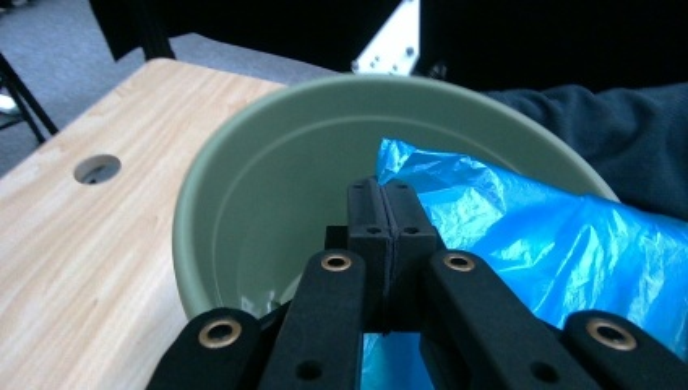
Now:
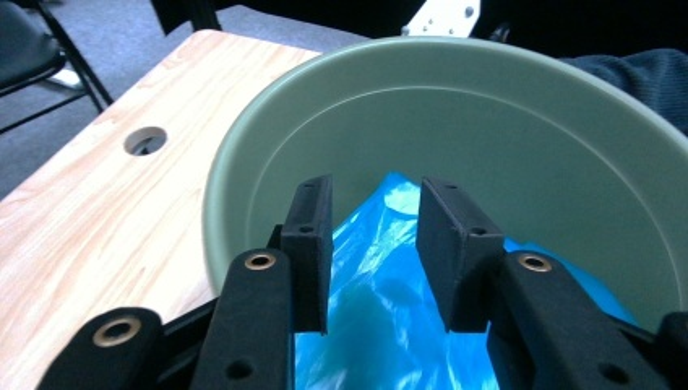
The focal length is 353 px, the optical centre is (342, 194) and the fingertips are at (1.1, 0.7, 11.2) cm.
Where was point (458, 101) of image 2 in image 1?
[405, 130]
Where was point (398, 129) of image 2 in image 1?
[352, 158]
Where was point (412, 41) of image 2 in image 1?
[365, 78]
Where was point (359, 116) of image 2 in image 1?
[316, 146]
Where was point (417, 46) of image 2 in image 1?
[369, 83]
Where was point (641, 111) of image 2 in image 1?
[552, 139]
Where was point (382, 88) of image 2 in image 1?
[337, 119]
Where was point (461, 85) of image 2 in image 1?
[407, 116]
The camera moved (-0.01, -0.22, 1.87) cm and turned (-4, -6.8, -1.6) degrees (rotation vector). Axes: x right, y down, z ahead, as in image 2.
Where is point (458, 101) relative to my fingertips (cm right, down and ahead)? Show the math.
Same point in image 1: (405, 130)
Lens distortion: small
With the camera's turn undone = (405, 130) rotated by (4, 6.8, 1.6) degrees = (453, 104)
Disparity in x = 453 - 458 = -5 px, too small to triangulate
Depth ~ 22.2 cm
Right of the camera = (x - centre x) * depth / focal length = (458 - 342) * 22.2 / 353 = 7.3 cm
Down from the camera = (y - centre y) * depth / focal length = (101 - 194) * 22.2 / 353 = -5.8 cm
Offset = (right, down, depth) - fingertips = (7.3, -5.8, 22.2) - (1.1, 0.7, 11.2) = (6.2, -6.5, 11.0) cm
Is that point where the fingertips would close? no
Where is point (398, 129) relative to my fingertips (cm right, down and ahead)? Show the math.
Same point in image 1: (352, 158)
Lens distortion: small
With the camera's turn undone = (352, 158) rotated by (4, 6.8, 1.6) degrees = (396, 133)
Disparity in y = 133 - 129 = 4 px, too small to triangulate
Depth ~ 23.1 cm
Right of the camera = (x - centre x) * depth / focal length = (398 - 342) * 23.1 / 353 = 3.7 cm
Down from the camera = (y - centre y) * depth / focal length = (129 - 194) * 23.1 / 353 = -4.3 cm
Offset = (right, down, depth) - fingertips = (3.7, -4.3, 23.1) - (1.1, 0.7, 11.2) = (2.6, -5.0, 11.9) cm
Is that point where the fingertips would close? no
